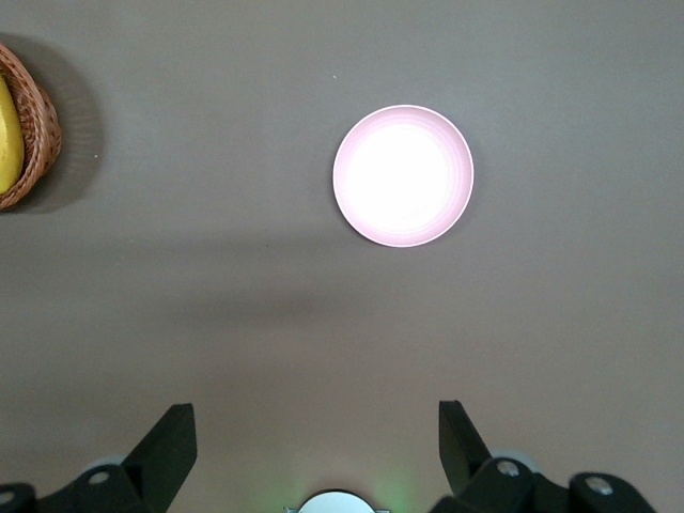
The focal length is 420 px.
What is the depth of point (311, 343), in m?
0.659
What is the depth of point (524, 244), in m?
0.614
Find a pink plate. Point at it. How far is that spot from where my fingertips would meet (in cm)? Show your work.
Where the fingertips would meet: at (317, 408), depth ≈ 16.4 cm
Pink plate: at (402, 173), depth ≈ 59.3 cm
Forward = object depth − fingertip depth = 59.3 − 16.4 = 42.9 cm
Right of the fingertips ≈ 9.4 cm
Down from the fingertips ≈ -18.1 cm
Straight-line distance = √(forward² + right² + down²) = √(42.9² + 9.4² + (-18.1)²) = 47.5 cm
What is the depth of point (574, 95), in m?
0.570
